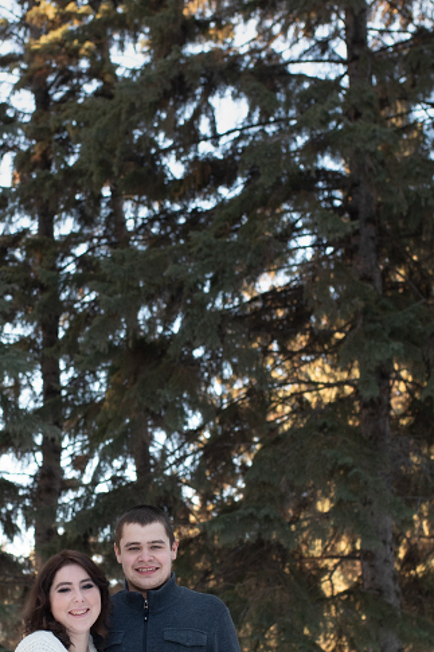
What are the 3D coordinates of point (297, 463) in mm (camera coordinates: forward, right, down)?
(12127, 840, 1432)

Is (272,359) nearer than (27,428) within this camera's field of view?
No

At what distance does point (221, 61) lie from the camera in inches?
538

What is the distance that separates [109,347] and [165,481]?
173 centimetres

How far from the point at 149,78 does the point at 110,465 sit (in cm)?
441

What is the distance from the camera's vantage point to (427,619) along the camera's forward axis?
47.4ft

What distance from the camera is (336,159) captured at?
1383 centimetres

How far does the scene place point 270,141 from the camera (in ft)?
41.6

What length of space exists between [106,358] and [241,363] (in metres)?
1.66

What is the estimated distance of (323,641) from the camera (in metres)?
14.1

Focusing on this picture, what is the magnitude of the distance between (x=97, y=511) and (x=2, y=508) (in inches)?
138

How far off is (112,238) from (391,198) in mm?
4507

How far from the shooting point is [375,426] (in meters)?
13.2

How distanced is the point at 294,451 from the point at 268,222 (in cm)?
246

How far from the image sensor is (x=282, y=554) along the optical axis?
12.8 meters

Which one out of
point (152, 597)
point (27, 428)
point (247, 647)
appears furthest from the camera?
point (247, 647)

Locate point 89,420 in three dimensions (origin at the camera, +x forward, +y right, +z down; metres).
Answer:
(15.68, -1.73, 1.27)

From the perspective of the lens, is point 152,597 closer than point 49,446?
Yes

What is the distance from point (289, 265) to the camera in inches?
523

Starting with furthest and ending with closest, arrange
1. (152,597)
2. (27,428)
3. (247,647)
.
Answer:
(247,647), (27,428), (152,597)

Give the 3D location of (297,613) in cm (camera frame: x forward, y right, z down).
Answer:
(1169, 83, 293)

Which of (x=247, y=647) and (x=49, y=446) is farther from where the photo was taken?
(x=49, y=446)

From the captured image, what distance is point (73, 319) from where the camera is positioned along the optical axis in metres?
15.1
